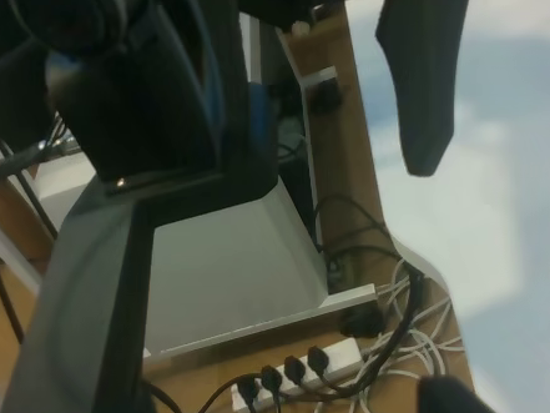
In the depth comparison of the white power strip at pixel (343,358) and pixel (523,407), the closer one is pixel (523,407).
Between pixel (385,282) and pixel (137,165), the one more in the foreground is pixel (137,165).
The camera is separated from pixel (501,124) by 39.0 centimetres.
